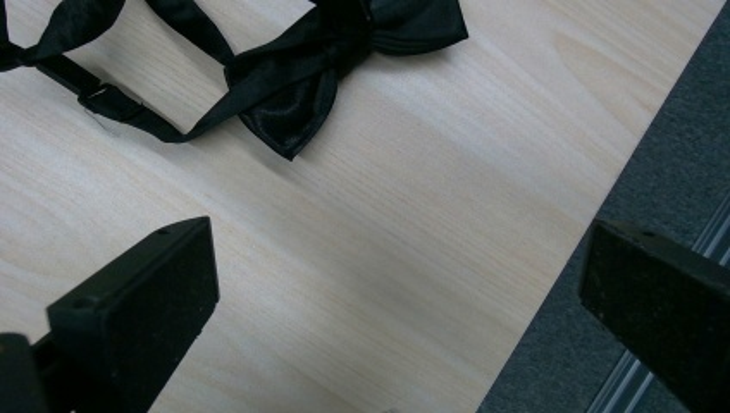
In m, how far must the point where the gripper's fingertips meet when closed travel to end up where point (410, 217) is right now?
0.053

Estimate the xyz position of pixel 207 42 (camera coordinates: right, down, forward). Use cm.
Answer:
(-6.5, -6.8, 15.4)

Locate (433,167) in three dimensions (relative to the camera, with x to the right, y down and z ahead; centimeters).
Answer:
(3.0, -1.7, 16.5)

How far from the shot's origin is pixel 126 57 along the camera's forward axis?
156 millimetres

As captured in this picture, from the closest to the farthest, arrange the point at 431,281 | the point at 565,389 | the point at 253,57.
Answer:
1. the point at 253,57
2. the point at 431,281
3. the point at 565,389

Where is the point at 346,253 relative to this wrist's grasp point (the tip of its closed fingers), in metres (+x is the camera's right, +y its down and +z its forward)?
(-0.016, 0.014, 0.050)

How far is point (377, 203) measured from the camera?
163mm

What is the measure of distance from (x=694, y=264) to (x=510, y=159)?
105mm

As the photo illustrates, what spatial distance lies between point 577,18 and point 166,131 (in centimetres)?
18.6

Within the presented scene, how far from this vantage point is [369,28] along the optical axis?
14.3 cm

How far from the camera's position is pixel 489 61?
0.166 metres

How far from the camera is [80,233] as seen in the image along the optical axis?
0.156 metres

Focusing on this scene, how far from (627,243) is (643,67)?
14.0cm

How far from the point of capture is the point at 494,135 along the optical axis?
166mm

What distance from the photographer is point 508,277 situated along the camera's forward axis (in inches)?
6.56

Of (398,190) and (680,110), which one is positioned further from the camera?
(680,110)

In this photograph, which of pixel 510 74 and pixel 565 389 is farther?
pixel 565 389

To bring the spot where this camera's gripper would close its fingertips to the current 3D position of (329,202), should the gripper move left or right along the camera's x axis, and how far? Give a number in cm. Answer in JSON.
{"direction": "left", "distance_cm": 2.4}

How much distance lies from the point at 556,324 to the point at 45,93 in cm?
96.3

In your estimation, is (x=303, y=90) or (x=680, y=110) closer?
(x=303, y=90)

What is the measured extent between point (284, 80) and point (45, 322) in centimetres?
14.2

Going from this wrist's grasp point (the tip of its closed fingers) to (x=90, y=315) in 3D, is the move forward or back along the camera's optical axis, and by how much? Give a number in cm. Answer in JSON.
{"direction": "back", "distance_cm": 5.8}

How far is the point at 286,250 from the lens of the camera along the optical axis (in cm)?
16.1

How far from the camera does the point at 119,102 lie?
0.147 metres

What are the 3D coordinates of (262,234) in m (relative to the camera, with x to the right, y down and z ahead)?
(-0.044, 0.012, 0.161)

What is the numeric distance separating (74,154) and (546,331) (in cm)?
93.8

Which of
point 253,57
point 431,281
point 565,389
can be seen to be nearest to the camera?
point 253,57
